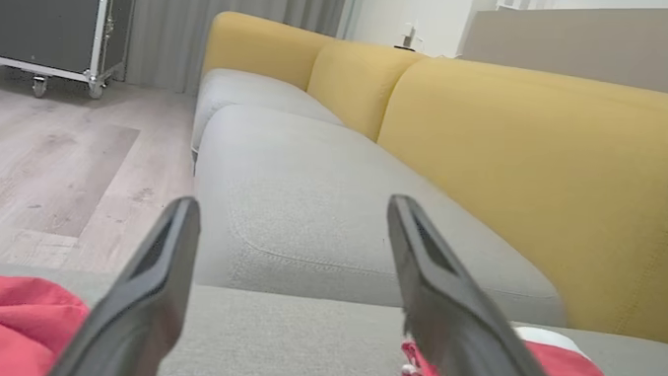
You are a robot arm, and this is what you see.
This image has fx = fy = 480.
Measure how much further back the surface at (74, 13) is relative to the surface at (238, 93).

~31 cm

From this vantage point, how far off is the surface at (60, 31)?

~217 cm

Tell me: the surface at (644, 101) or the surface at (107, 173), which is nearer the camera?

the surface at (644, 101)

